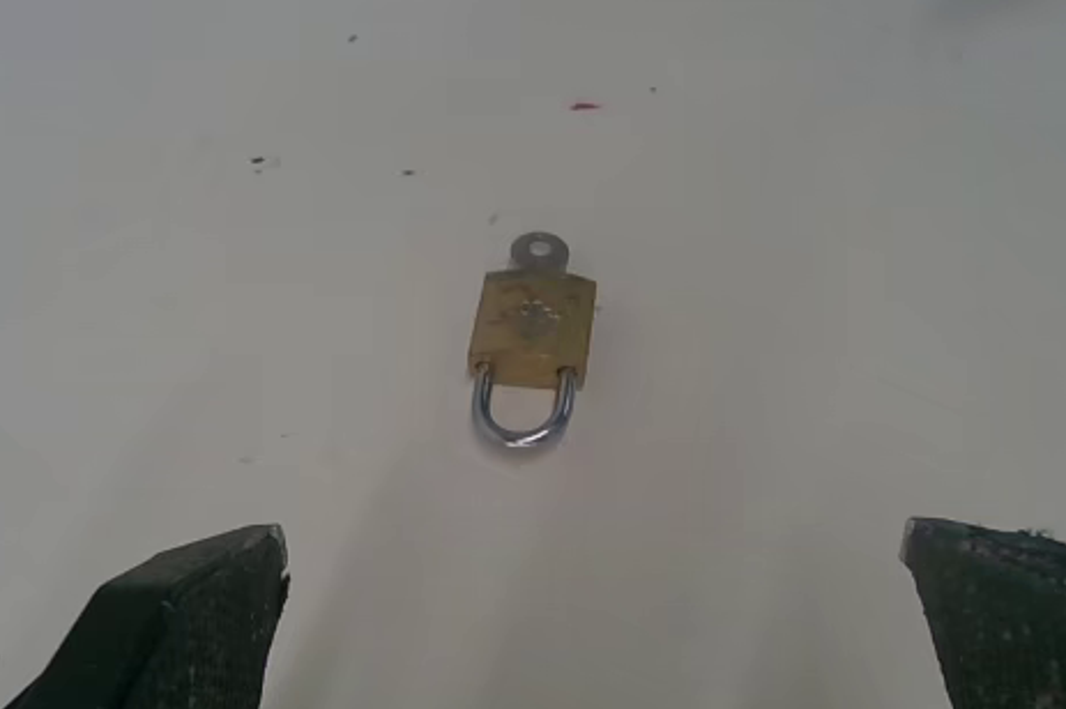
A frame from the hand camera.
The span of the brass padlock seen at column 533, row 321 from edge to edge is 0.9 inches.
